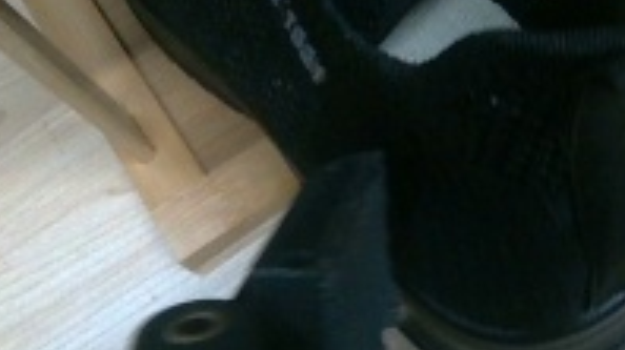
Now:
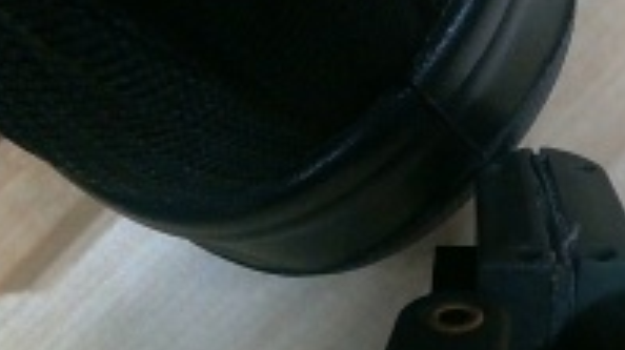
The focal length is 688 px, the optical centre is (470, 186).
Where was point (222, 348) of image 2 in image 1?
hidden
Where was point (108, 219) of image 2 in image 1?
[261, 230]
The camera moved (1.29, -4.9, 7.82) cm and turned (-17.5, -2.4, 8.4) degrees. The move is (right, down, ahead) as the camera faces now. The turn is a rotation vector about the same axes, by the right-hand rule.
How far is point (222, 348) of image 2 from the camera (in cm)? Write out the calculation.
Same point in image 1: hidden, so can't triangulate
Depth by eye ≈ 13.6 cm
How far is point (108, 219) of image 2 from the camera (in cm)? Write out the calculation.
Same point in image 1: (261, 230)
Lens distortion: small
Without the rotation = (261, 230) rotated by (17.5, 2.4, -8.4) degrees = (281, 47)
Shift in x = 281 − 108 = 173 px
Pixels from centre = 281 − 470 = -189 px
Depth = (focal length × move right − pixels from centre × move ahead) ÷ shift = (688 × 1.29 − (-189) × 7.82) ÷ 173 = (887.52 − (-1477.98)) ÷ 173 = 2365.5 ÷ 173 = 13.7 cm
